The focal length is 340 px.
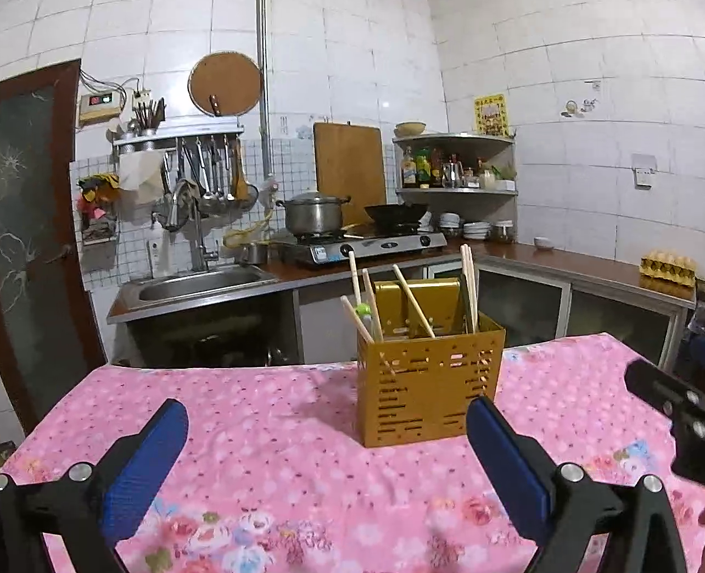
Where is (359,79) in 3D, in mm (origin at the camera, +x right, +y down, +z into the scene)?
(63, -1223, 1736)

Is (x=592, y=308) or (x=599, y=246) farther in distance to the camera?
(x=599, y=246)

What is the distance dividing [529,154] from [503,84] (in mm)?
490

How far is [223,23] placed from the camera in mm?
1258

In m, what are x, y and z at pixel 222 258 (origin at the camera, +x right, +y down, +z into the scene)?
(-0.587, -0.133, 1.461)

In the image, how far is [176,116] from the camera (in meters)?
1.27

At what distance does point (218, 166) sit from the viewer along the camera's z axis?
4.507ft

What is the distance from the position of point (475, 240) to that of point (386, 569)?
6.413 feet

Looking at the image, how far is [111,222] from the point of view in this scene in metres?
1.11

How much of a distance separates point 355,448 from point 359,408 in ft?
0.17

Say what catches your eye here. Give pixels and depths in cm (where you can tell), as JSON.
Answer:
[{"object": "corner shelf", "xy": [457, 165], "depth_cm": 178.7}, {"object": "steel sink", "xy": [198, 285]}, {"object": "egg tray", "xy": [668, 270]}, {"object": "gold slotted utensil holder", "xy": [427, 390], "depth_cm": 33.3}, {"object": "gas stove", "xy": [369, 243], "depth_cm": 134.2}, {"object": "dark door", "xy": [23, 243]}]

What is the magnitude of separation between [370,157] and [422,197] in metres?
0.44

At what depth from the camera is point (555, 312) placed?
1.23 metres

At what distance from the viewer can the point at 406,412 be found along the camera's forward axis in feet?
1.11

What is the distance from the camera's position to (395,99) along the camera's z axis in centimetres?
189.5

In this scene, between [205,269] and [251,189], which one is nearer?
[205,269]

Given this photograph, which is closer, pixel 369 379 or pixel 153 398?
pixel 369 379

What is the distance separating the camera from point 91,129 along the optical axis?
3.462 ft
